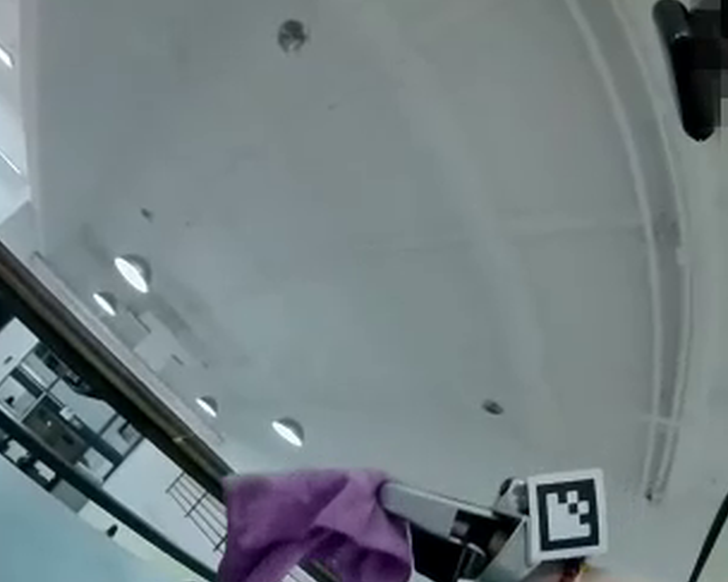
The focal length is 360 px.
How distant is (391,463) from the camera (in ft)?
14.665

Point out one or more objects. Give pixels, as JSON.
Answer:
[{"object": "cloth", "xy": [310, 525]}]

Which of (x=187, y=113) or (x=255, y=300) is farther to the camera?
(x=255, y=300)

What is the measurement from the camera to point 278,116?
9.284 feet

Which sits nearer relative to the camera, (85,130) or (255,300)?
(85,130)

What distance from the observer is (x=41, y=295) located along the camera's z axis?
0.495m

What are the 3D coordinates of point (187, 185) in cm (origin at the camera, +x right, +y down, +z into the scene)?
(-165.8, -115.0, 344.0)

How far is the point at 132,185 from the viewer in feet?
11.648

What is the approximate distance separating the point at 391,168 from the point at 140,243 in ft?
10.713

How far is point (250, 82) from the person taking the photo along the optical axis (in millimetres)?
2715

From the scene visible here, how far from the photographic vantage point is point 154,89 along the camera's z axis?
2712 mm

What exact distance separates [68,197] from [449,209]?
4.184m

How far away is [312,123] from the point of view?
9.161ft

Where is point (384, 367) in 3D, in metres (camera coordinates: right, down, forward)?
(0.225, 0.761, 3.796)

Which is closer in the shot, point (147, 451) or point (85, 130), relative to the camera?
point (85, 130)

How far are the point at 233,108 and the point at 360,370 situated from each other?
9.077 feet

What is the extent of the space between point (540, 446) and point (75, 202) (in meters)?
5.785

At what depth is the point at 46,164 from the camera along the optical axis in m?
2.904
